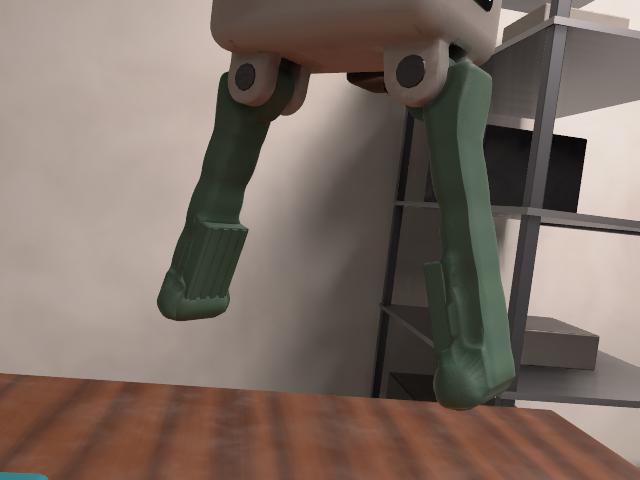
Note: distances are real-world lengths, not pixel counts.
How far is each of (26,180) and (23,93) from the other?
0.305 meters

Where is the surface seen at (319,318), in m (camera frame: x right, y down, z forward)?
(-0.002, 0.306, 2.336)

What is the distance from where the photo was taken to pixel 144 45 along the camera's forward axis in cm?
215.7

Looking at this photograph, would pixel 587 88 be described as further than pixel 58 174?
No

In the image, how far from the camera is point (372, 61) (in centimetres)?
19.6

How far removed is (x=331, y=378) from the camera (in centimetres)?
236.2

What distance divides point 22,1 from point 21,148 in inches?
19.98

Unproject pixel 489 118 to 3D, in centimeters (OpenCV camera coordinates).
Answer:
(67.3, -48.2, 237.8)

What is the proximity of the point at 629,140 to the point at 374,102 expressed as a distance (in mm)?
1092

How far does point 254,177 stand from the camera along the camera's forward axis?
7.396ft

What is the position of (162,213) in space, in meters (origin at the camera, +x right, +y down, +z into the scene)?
(-0.582, -0.098, 2.213)

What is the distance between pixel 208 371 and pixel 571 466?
74.73 inches

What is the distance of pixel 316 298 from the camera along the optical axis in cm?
232.7

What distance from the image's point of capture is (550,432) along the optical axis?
0.608m

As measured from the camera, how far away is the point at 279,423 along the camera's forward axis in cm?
54.5

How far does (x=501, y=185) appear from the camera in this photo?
1641 mm

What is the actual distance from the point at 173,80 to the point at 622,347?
212.8cm

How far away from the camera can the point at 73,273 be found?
218.1cm

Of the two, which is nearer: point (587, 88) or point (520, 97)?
point (587, 88)

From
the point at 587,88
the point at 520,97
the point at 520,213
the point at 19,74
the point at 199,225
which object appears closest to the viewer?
the point at 199,225

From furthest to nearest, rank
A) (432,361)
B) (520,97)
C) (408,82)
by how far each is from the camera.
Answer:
(432,361) → (520,97) → (408,82)

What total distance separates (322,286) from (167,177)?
0.714m

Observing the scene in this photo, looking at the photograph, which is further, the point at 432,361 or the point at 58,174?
the point at 432,361
